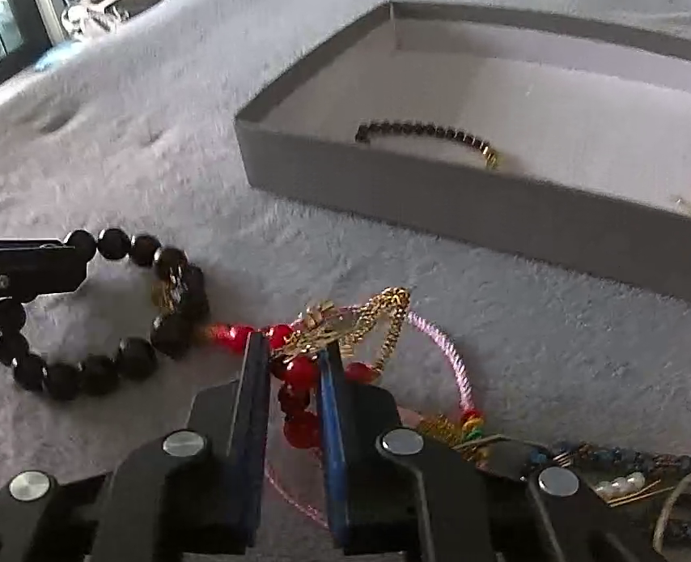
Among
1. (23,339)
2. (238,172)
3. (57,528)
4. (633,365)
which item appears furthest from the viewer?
(238,172)

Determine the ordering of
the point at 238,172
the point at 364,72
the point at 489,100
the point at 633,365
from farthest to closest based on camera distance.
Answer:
the point at 364,72 → the point at 489,100 → the point at 238,172 → the point at 633,365

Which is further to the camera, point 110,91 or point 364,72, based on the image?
point 110,91

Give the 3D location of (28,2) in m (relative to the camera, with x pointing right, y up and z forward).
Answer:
(-1.291, 1.131, 1.513)

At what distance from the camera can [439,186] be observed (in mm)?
172

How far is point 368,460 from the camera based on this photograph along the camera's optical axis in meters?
0.080

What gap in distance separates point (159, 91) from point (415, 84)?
18.5 cm

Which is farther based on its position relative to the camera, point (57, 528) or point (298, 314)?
point (298, 314)

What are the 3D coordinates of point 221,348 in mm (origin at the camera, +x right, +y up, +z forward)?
(-42, -23, 165)

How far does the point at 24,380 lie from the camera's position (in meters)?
0.151

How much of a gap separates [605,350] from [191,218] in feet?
0.587

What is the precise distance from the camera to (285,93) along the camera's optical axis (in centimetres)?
23.0

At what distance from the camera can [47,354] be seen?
0.166 m

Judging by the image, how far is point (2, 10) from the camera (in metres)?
1.451

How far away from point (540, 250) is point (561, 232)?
0.012 m

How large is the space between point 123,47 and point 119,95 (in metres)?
0.104

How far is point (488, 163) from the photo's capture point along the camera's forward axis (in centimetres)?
21.3

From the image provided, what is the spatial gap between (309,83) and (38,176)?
17.9 centimetres

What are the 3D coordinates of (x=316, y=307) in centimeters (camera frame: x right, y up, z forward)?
(-0.9, -0.9, 16.1)

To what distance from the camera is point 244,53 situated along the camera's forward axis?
35.9cm

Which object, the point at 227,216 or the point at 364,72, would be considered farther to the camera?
the point at 364,72

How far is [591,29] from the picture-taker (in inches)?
10.21

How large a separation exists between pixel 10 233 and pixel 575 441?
0.897 feet
